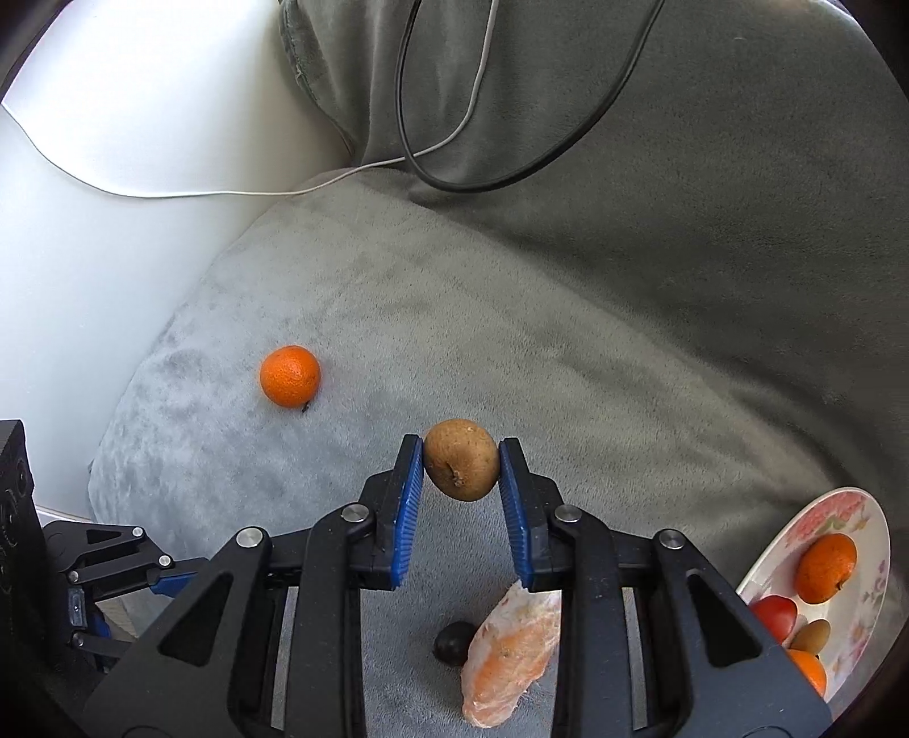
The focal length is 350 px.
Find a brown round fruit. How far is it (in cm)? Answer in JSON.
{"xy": [459, 452], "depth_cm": 11.1}
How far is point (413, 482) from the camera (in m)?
0.096
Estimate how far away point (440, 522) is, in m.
0.156
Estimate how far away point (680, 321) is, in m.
0.179
